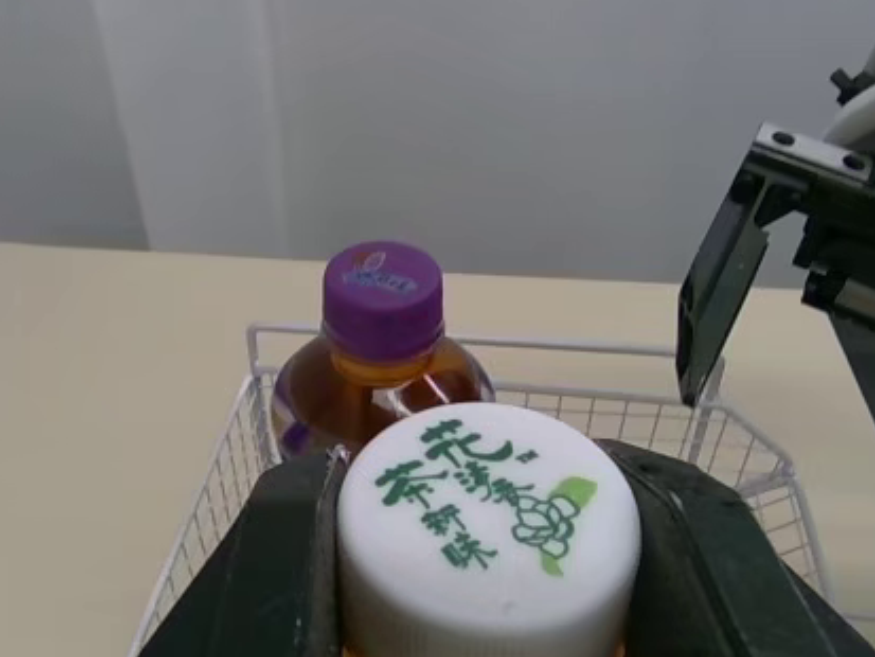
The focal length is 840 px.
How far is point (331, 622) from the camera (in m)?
0.08
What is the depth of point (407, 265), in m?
0.19
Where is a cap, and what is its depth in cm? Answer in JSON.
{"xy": [486, 520], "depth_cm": 8.1}
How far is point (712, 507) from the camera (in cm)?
7.7
